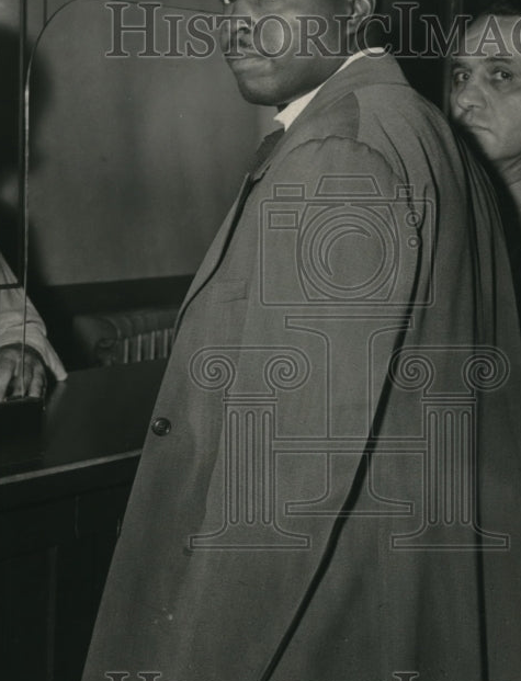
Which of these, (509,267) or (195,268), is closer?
(509,267)

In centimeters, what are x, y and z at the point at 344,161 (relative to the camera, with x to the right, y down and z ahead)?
(11, -23, 159)

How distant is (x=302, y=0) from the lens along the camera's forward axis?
170 centimetres

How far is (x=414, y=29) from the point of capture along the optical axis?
1917 mm

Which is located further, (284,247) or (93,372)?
(93,372)

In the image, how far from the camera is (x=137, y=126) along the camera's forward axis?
2.47 meters

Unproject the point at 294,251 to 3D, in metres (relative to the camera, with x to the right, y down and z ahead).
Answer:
(0.05, -0.12, 1.65)

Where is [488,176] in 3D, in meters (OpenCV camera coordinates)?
(0.36, -0.26, 2.00)

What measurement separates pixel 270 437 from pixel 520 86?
2.50 ft

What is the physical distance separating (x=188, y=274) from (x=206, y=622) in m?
1.19

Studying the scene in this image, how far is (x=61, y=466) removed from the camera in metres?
1.78

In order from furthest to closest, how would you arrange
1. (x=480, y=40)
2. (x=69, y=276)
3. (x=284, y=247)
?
(x=69, y=276), (x=480, y=40), (x=284, y=247)

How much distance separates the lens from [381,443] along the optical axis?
1.64m

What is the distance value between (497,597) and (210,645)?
467mm

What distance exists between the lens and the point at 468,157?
5.67ft

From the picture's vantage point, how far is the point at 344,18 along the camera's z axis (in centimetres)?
171

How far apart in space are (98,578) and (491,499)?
23.0 inches

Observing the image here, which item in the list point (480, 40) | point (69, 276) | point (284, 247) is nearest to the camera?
point (284, 247)

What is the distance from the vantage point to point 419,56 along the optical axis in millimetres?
1900

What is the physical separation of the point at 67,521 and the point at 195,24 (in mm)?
754

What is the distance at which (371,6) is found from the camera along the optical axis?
1.72 metres

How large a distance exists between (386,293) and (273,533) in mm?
339

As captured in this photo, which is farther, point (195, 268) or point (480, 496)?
point (195, 268)
